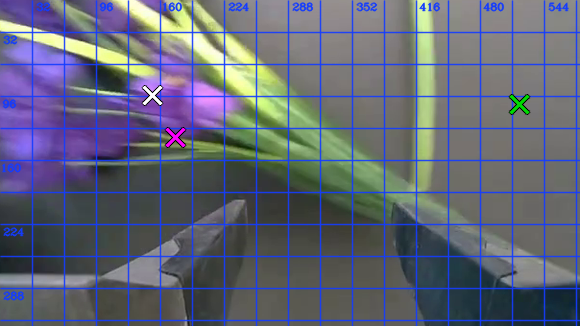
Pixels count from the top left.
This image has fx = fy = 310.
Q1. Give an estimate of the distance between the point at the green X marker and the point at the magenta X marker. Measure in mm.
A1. roughly 165 millimeters

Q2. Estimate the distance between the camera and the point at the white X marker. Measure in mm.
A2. Roughly 116 millimeters from the viewpoint.

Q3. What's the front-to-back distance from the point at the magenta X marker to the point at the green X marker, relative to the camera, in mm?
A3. Depth difference is 28 millimeters.

